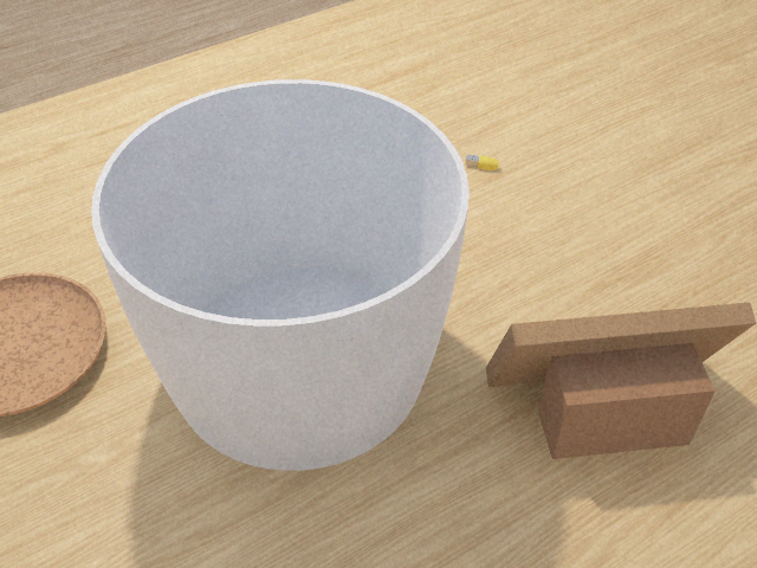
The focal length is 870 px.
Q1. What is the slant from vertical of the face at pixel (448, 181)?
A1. About 2°.

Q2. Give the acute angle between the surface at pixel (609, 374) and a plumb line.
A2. About 90°.

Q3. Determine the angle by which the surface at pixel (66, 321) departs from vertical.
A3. About 90°.

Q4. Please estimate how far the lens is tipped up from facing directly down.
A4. About 43°.

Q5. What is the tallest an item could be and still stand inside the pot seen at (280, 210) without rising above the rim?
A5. About 7 inches.

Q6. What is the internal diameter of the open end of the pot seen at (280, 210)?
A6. About 9 inches.

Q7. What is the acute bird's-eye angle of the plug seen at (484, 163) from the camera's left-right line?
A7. About 14°.

